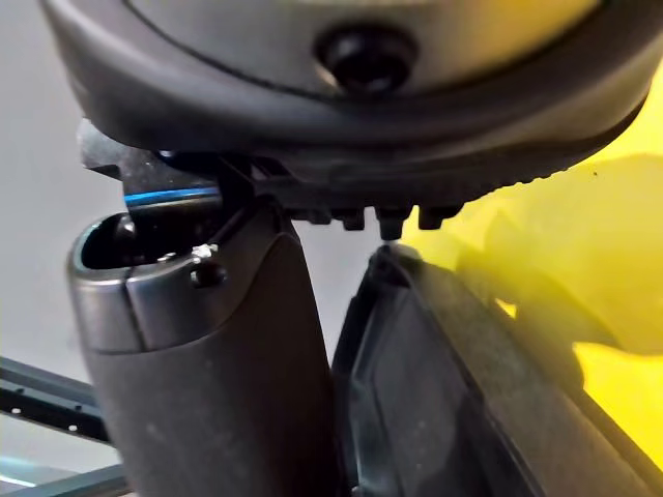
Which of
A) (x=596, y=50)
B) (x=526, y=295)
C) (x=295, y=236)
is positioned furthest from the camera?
(x=526, y=295)

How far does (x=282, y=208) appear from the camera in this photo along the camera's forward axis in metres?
0.078

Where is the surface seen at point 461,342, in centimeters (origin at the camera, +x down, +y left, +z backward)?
(2.6, -3.6, -9.0)

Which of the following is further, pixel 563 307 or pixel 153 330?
pixel 563 307

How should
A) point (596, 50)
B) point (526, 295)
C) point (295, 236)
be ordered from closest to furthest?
point (596, 50)
point (295, 236)
point (526, 295)

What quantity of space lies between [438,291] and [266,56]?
0.303 ft

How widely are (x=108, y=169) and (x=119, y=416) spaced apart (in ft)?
0.159

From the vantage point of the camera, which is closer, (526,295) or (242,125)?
(242,125)

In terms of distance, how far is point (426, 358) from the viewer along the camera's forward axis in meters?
0.096

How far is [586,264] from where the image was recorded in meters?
0.096

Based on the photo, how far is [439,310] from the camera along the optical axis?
103 millimetres

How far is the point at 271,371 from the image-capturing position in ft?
0.209

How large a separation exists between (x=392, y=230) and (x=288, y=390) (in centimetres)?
6.5

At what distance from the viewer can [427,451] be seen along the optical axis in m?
0.088

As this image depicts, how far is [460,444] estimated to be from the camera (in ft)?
0.251

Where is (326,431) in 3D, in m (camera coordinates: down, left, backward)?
(0.048, 0.003, -0.084)

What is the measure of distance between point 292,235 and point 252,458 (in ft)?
0.157

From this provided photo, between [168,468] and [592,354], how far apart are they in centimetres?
11.2

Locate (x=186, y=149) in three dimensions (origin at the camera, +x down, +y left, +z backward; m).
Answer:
(-0.018, 0.027, -0.056)

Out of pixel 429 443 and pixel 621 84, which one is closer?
pixel 621 84

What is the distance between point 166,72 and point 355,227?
0.076m

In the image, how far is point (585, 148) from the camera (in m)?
0.062

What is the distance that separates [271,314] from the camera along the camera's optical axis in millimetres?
65
